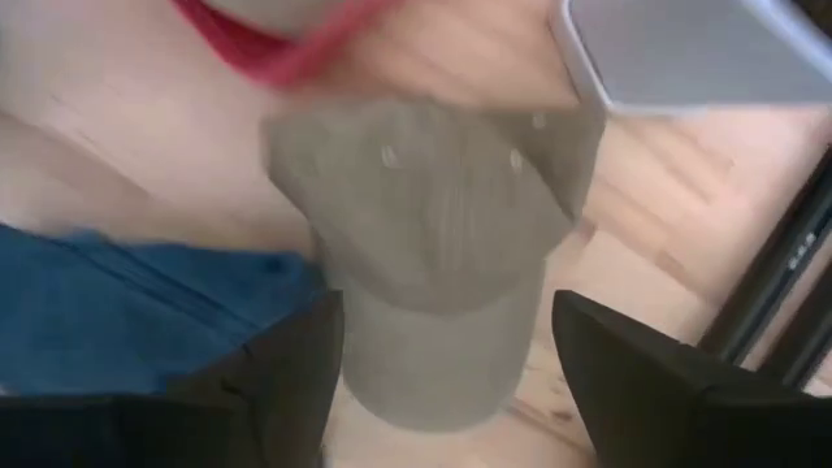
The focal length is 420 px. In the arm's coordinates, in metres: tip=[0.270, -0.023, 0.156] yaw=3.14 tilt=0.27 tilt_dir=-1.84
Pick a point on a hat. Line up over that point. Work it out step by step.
Hat: pixel (437, 189)
Where the gripper would land: (420, 255)
Gap right in the picture: about 0.009 m
Gap up in the picture: about 0.032 m
Picture right, in the arm's axes = (cos(yaw), sin(yaw)) = (cos(3.14), sin(3.14)) = (-1.000, 0.002)
Picture up, in the arm's axes = (-sin(yaw), cos(yaw)) = (-0.002, -1.000)
Move = gap right * picture right + gap up * picture up = 0.009 * (-1.000, 0.002) + 0.032 * (-0.002, -1.000) = (-0.009, -0.032) m
New position = tip + move = (0.270, -0.023) + (-0.009, -0.032) = (0.261, -0.055) m
Distance to move = sqrt((-0.009)^2 + (-0.032)^2) = 0.033 m
Lined up to begin with (within 0.02 m)? 0.033 >= 0.02, so no
